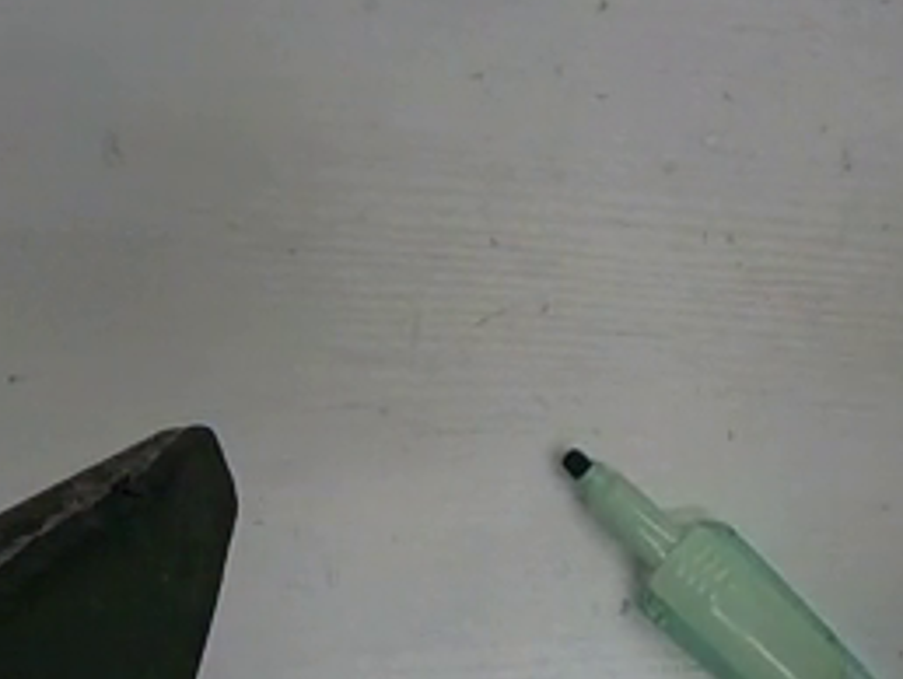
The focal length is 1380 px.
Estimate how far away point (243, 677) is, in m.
0.287
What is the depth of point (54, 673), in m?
0.110
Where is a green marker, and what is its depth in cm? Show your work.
Position in the image: (715, 596)
Endpoints: (711, 667), (785, 583)
Span in pixels = √((785 - 711)² + (667 - 583)²) = 112 px
Actual span ≈ 2.5 cm
Distance = focal length · actual span / span in pixels = 1380 · 2.5 / 112 = 30.8 cm
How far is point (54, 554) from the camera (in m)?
0.110
